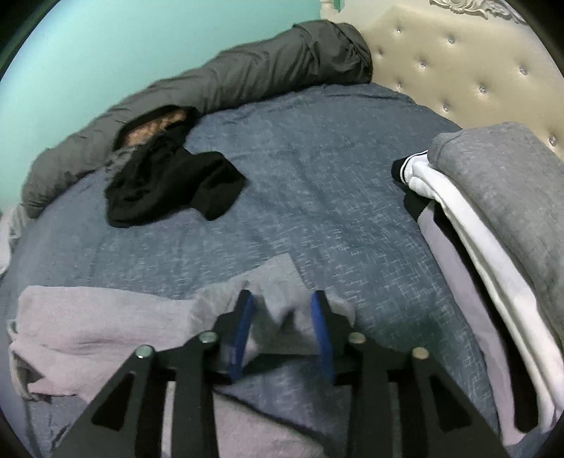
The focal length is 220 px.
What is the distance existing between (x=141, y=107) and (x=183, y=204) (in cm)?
59.5

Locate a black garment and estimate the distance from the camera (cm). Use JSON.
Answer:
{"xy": [169, 187], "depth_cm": 30.9}

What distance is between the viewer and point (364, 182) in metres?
0.30

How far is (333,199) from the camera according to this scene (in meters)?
0.30

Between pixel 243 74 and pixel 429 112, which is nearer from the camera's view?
pixel 429 112

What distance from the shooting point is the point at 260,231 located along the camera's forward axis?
0.29 metres

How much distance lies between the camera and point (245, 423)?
14.3cm

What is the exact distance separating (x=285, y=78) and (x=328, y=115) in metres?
0.27

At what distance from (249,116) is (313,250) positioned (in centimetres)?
51.4

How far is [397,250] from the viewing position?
22.6 cm

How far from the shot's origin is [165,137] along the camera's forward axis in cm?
48.5

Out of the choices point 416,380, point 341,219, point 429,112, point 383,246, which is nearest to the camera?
point 416,380

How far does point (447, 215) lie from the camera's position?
17.0 cm

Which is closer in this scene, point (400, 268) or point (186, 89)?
point (400, 268)

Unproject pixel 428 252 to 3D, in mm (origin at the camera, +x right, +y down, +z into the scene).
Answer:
(172, 11, 213)

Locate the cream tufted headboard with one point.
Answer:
(459,59)

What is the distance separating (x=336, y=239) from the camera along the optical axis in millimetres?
255

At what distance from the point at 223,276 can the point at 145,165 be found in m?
0.37

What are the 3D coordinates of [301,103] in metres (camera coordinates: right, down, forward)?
(0.058, -0.415, 0.546)
